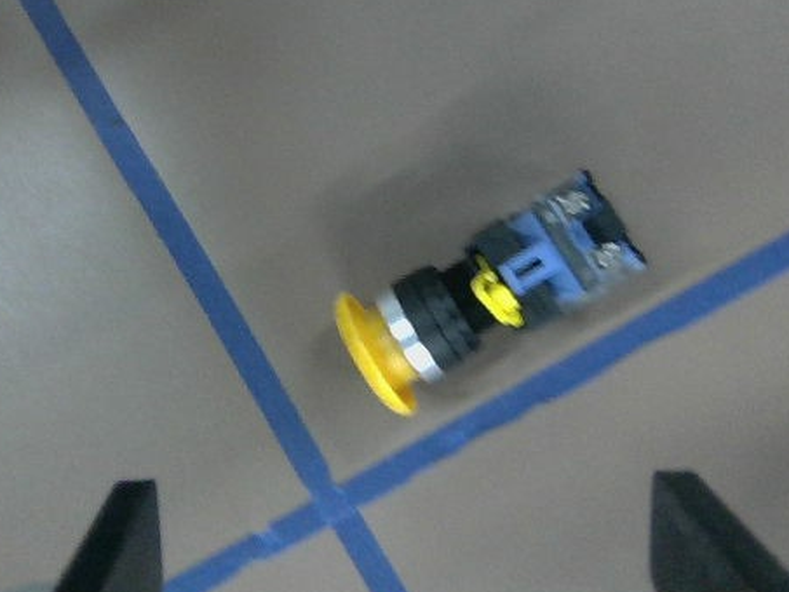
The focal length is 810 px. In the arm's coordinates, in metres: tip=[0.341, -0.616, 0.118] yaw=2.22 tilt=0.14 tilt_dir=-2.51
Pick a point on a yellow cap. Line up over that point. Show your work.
Yellow cap: at (384, 366)
Where the gripper would land: (380, 394)
Gap right in the picture ~ 0.002 m
Gap up in the picture ~ 0.009 m
Picture right, in the arm's axes = (cos(yaw), sin(yaw)) = (cos(2.22), sin(2.22)) = (-0.605, 0.797)
Picture up, in the arm's axes = (-sin(yaw), cos(yaw)) = (-0.797, -0.605)
Move = gap right * picture right + gap up * picture up = 0.002 * (-0.605, 0.797) + 0.009 * (-0.797, -0.605) = (-0.008, -0.004) m
Goal = tip + move = (0.341, -0.616) + (-0.008, -0.004) = (0.333, -0.620) m
Length of the move = sqrt((-0.008)**2 + (-0.004)**2) = 0.009 m
Lined up before the move (within 0.02 m)? 0.009 < 0.02, so yes
